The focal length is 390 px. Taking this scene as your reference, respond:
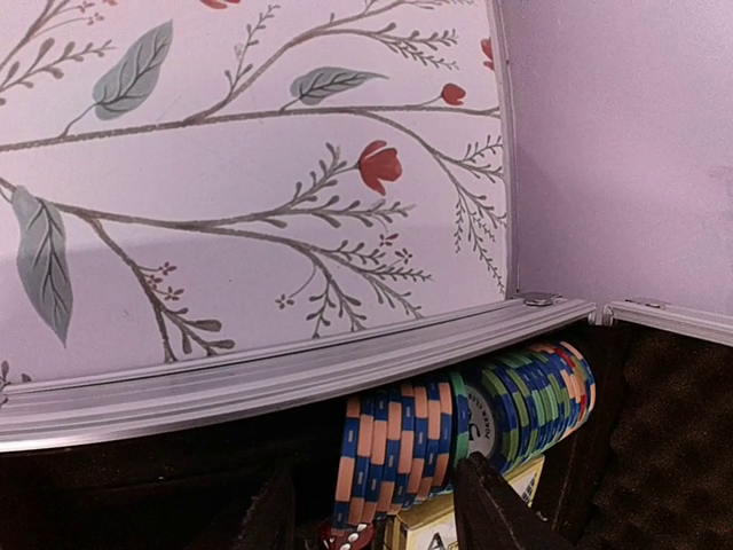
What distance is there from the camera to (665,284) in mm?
144

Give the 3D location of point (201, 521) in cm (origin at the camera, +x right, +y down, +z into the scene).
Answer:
(-5.1, 7.5, 9.4)

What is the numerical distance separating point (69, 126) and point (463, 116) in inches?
4.88

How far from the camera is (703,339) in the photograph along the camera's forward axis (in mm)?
93

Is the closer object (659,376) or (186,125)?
(186,125)

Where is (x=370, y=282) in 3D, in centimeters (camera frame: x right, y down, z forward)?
(0.1, 0.3, 11.9)

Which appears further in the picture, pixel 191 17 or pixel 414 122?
pixel 414 122

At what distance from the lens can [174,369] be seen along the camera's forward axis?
0.300 feet

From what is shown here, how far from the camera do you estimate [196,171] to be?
0.091 metres

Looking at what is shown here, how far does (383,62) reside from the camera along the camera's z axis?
0.112 meters

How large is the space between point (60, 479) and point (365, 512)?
0.276ft

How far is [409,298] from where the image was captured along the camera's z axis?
0.127 metres

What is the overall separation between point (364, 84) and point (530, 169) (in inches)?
5.26

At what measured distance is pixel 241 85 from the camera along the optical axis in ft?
0.306

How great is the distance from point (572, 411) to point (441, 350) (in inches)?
2.18

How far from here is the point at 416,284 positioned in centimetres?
12.7

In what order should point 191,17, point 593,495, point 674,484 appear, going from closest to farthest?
point 191,17 < point 674,484 < point 593,495

